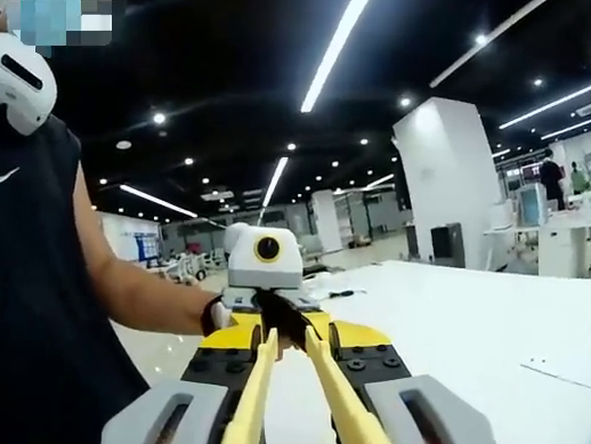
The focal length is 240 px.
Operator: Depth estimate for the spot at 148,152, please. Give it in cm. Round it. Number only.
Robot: 334
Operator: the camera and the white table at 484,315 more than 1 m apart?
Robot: no
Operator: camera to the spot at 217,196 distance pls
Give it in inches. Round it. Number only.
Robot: 207
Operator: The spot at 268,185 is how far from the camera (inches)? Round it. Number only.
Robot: 216
